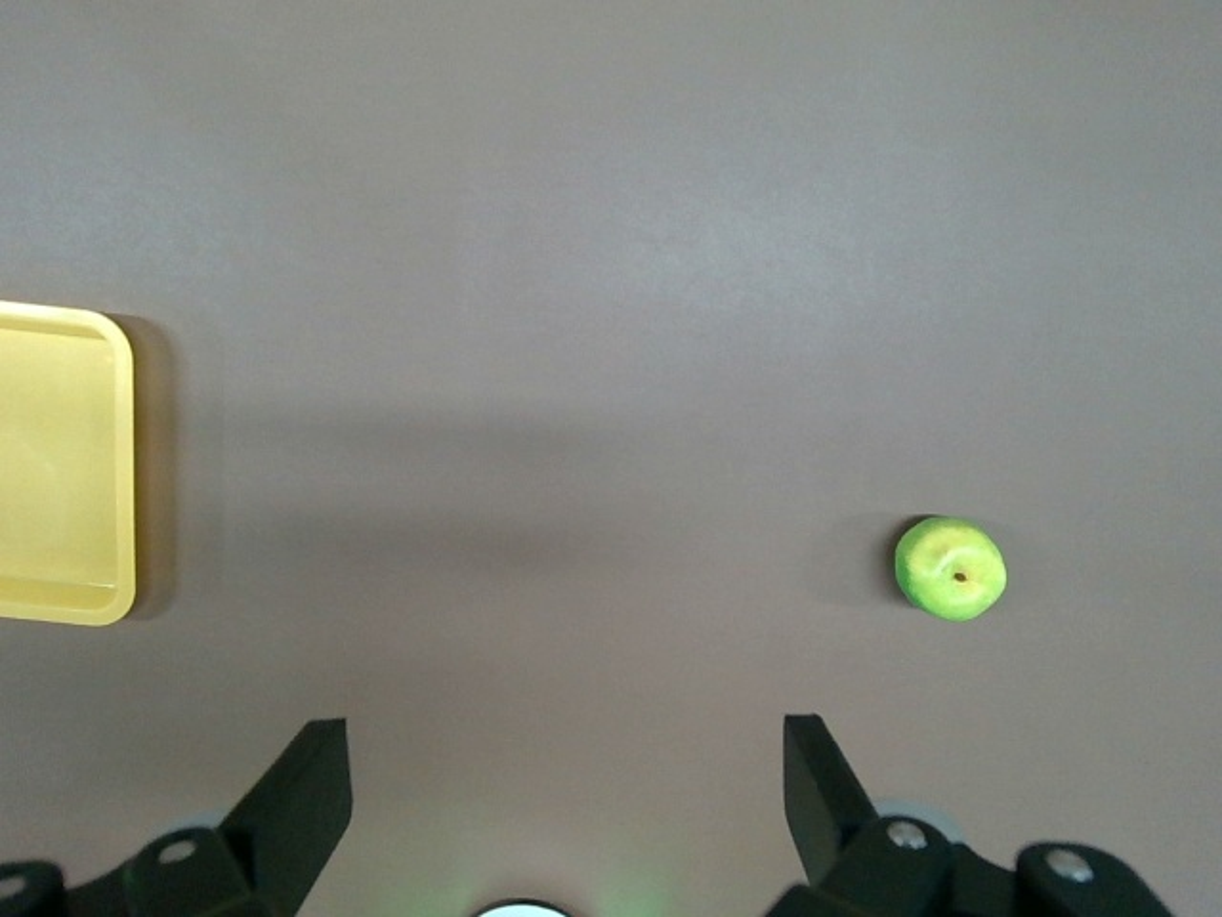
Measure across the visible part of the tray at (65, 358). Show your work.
Real span ≈ 26.3 cm
Edge pixels: (67, 308), (67, 621)
Span in pixels = 621 − 308 = 313 px
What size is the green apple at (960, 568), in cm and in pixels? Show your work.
Real span ≈ 8.0 cm
Edge pixels: (896, 568), (1005, 568)
Span in pixels = 1005 − 896 = 109 px
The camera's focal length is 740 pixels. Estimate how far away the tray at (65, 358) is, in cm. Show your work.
Depth = focal length × real span ÷ span in pixels = 740 × 26.3 ÷ 313 = 62.2 cm
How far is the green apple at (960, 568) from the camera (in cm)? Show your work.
Depth = focal length × real span ÷ span in pixels = 740 × 8.0 ÷ 109 = 54.3 cm
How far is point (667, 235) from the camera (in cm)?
58.3
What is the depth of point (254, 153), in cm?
57.6
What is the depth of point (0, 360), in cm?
60.3
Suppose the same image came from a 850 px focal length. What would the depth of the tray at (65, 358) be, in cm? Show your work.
Depth = focal length × real span ÷ span in pixels = 850 × 26.3 ÷ 313 = 71.4 cm
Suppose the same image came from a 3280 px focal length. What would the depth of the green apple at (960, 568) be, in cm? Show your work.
Depth = focal length × real span ÷ span in pixels = 3280 × 8.0 ÷ 109 = 240.7 cm
